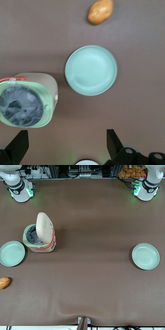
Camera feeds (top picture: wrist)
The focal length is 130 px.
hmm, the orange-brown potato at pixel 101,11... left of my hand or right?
The orange-brown potato at pixel 101,11? right.
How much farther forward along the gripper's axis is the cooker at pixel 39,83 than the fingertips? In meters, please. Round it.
0.26 meters.
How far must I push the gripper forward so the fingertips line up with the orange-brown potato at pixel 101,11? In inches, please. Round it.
12 inches along the approach axis.
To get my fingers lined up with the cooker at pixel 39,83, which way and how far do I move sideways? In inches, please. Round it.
Best guess: 4 inches to the left.
